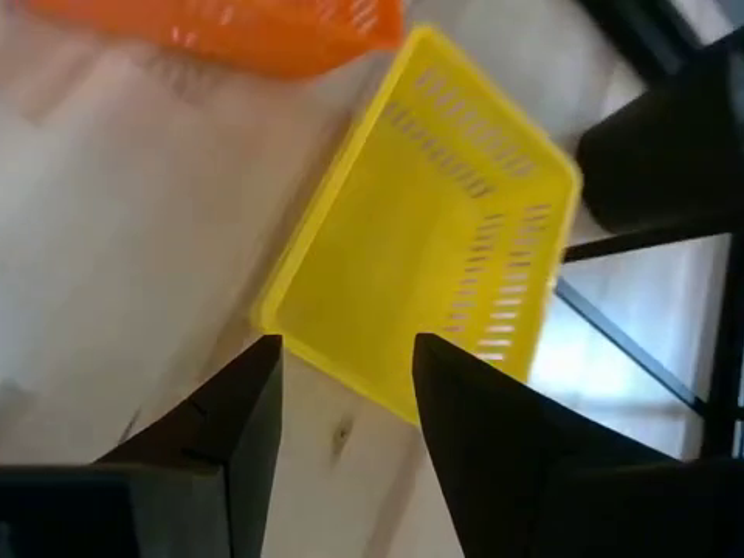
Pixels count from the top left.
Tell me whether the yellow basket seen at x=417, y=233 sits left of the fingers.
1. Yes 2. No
2
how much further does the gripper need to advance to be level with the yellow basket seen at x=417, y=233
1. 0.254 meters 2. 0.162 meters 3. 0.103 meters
2
